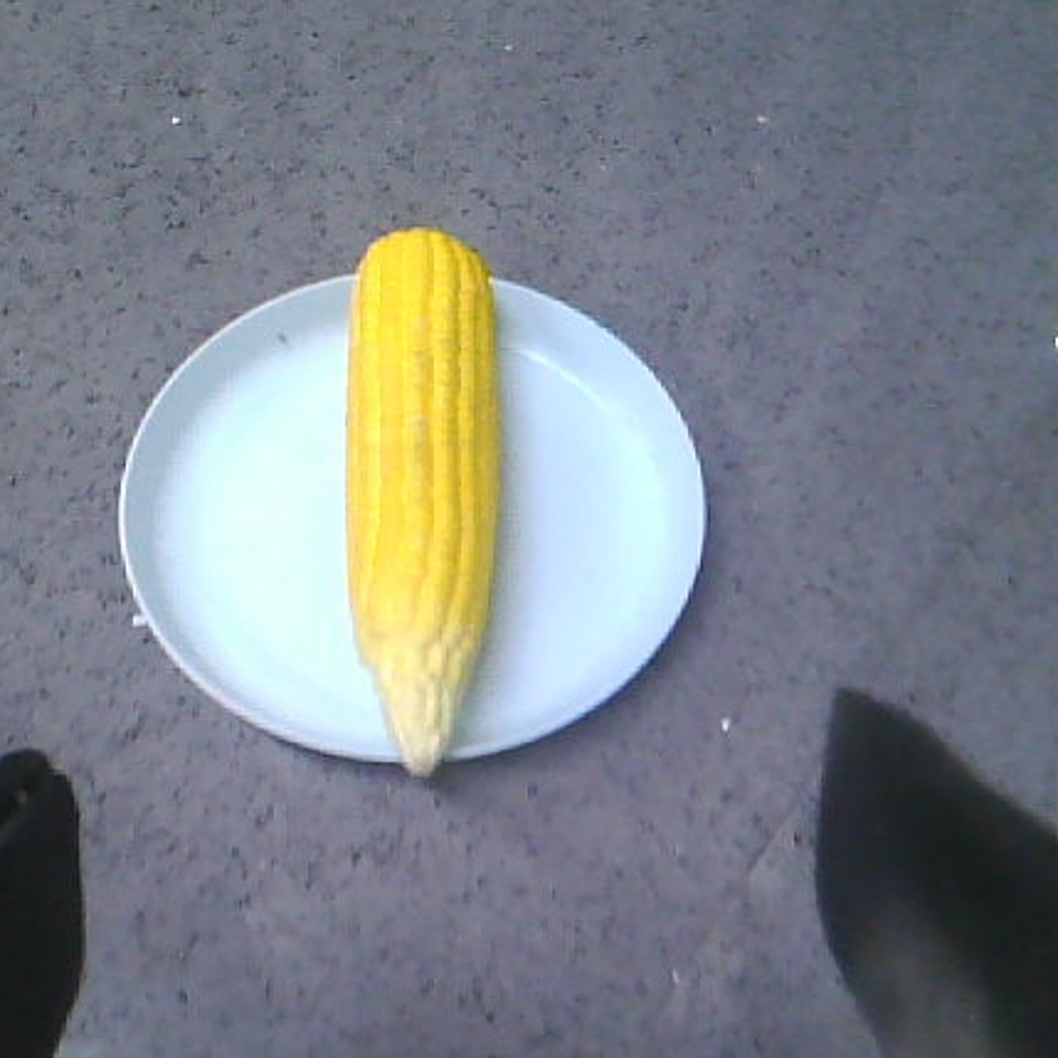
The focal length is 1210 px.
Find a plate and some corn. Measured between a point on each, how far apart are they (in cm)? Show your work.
Plate: at (230, 501), depth ~ 40.0 cm
Corn: at (422, 316), depth ~ 37.8 cm
Gap across the image ~ 8.6 cm
Depth gap = 40.0 - 37.8 = 2.2 cm
Distance = sqrt(gap across the image**2 + depth gap**2) = sqrt(8.6**2 + 2.2**2) = 8.9 cm
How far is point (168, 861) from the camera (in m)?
0.341
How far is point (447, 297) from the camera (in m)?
0.382
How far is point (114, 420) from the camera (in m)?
0.420
